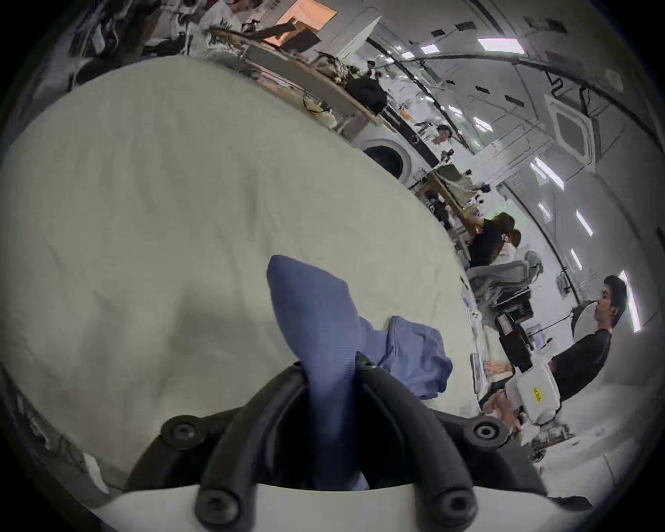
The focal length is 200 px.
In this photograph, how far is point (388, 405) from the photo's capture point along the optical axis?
0.06m

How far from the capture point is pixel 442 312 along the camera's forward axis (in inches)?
21.81

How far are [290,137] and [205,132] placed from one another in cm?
25.6

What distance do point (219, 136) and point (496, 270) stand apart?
166.2cm

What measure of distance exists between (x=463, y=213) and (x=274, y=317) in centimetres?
185.6

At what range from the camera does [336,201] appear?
437 mm

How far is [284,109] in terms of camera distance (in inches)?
22.23

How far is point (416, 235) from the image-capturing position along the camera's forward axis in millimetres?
708

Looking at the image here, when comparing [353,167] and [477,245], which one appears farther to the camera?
[477,245]

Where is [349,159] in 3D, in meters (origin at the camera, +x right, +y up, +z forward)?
(0.065, 0.407, 0.675)

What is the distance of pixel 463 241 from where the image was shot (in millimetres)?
1319

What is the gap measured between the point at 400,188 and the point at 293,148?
0.71m

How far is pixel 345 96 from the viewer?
732 millimetres

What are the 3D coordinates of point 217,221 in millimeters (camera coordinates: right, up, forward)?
(-151, 59, 226)

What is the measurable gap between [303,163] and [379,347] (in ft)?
1.40

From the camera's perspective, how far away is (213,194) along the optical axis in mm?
237

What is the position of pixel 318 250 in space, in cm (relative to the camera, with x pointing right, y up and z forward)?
(-2.4, 2.6, 32.3)

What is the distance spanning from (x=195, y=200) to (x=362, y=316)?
0.31m

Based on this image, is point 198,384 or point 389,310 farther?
point 389,310

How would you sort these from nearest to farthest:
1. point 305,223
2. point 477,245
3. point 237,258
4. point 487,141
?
point 237,258
point 305,223
point 477,245
point 487,141

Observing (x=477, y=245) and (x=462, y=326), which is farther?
(x=477, y=245)

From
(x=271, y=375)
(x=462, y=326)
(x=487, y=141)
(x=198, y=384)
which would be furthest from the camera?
(x=487, y=141)

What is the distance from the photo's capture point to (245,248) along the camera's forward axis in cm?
23.9
